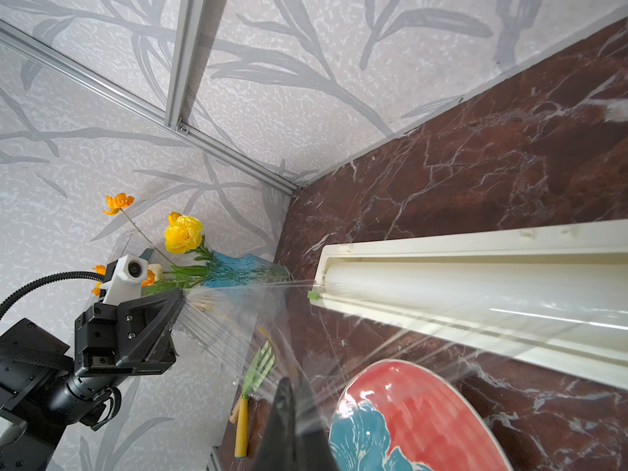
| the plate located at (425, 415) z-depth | 288 mm |
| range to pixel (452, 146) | 401 mm |
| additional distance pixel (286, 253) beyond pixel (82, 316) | 463 mm |
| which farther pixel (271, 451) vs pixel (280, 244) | pixel (280, 244) |
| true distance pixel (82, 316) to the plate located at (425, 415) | 379 mm |
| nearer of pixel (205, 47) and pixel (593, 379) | pixel (593, 379) |
